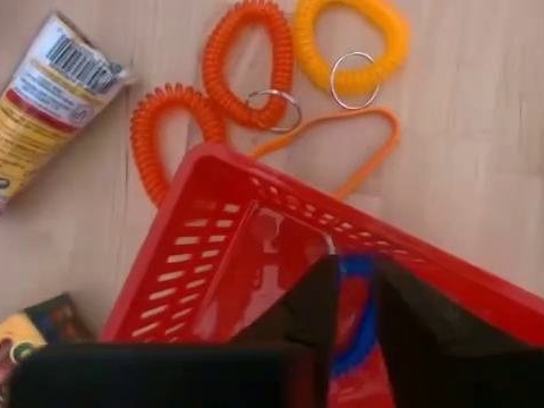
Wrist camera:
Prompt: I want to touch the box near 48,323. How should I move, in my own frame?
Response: 12.7 cm left, 4.3 cm down, 2.9 cm forward.

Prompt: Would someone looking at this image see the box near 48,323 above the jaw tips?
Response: No.

